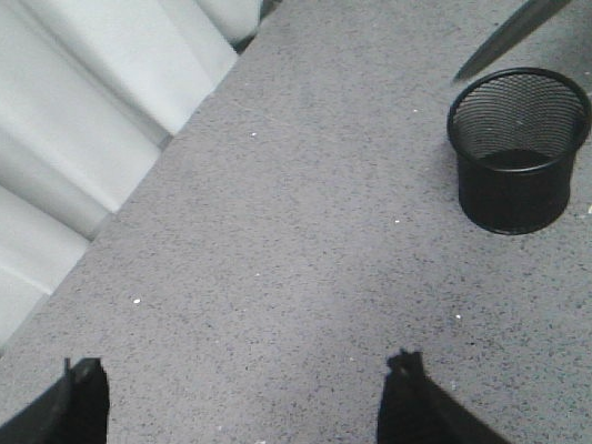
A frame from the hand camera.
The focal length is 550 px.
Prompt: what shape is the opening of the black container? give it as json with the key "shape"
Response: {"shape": "round"}

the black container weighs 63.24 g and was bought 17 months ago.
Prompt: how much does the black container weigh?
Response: the black container weighs 63.24 g.

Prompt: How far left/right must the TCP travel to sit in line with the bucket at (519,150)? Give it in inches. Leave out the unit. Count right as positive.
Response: 9.1

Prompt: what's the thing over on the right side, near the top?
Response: it's a small black mesh cup, like a pen holder.

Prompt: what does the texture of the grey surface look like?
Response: it's finely speckled with lots of tiny light and dark flecks.

